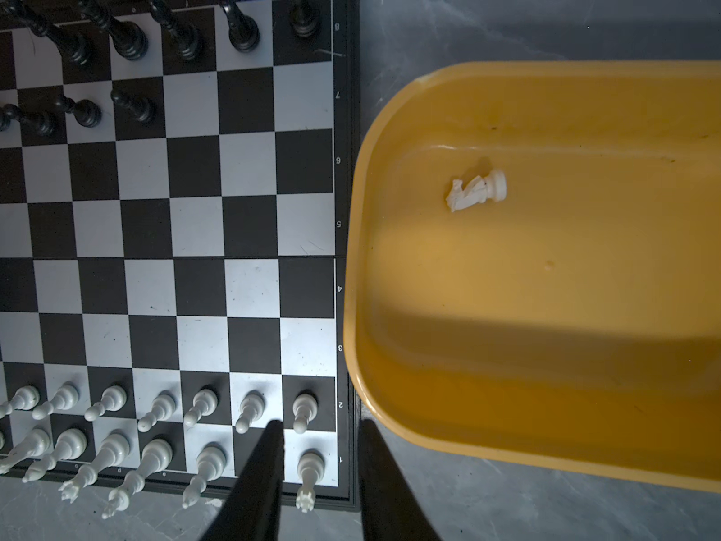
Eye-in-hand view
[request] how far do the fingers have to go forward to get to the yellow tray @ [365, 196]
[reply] 0.077m
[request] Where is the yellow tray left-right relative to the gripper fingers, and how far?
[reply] 0.023m right
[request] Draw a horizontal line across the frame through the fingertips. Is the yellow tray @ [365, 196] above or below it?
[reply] Above
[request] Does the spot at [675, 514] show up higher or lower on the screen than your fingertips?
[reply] Lower
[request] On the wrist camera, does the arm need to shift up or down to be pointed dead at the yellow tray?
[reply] Up
